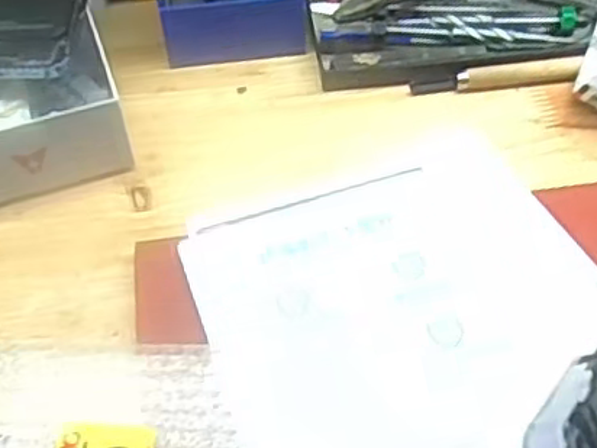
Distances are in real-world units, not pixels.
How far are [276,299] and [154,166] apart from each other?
11.6cm

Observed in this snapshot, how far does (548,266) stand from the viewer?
0.372 metres

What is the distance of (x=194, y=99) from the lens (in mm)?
464

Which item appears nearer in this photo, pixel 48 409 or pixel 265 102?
pixel 48 409

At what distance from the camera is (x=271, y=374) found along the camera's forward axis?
1.111 ft

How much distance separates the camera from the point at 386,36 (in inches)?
18.40

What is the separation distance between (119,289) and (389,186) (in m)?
0.138

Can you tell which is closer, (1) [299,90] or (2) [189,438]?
(2) [189,438]

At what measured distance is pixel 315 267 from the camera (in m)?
0.373

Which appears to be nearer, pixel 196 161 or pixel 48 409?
pixel 48 409

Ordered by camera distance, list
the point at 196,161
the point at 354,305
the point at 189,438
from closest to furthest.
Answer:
the point at 189,438, the point at 354,305, the point at 196,161

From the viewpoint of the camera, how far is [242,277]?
371 mm

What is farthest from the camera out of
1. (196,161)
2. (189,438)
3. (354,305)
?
(196,161)

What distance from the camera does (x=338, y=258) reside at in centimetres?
37.6

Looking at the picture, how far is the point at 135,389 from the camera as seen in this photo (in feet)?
1.103

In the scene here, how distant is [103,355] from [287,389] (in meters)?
0.082

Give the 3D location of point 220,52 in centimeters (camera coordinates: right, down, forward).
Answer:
(-4.6, -9.9, 47.7)

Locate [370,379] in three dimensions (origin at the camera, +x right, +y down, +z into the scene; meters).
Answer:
(0.029, 0.063, 0.339)

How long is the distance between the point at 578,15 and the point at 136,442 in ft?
1.127

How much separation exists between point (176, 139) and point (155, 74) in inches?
2.15

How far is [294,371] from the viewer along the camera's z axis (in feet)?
1.115

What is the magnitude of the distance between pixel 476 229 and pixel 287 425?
5.07 inches

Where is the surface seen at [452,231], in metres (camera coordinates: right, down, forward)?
(0.070, 0.003, 0.382)
